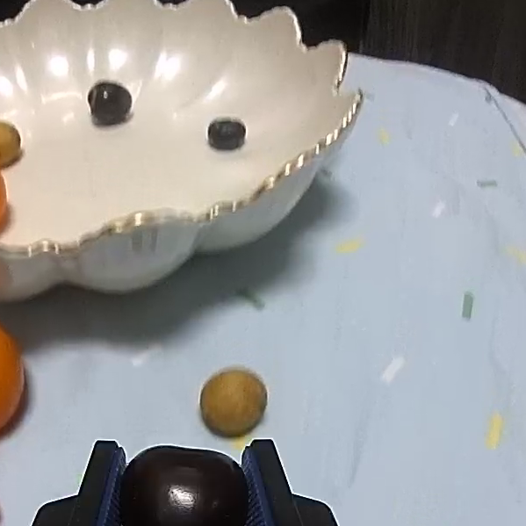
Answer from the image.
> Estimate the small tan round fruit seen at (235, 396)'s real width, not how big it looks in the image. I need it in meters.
approx. 0.022 m
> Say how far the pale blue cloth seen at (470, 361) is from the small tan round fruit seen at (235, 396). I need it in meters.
approx. 0.100 m
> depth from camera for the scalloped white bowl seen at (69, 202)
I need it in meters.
approx. 0.266 m
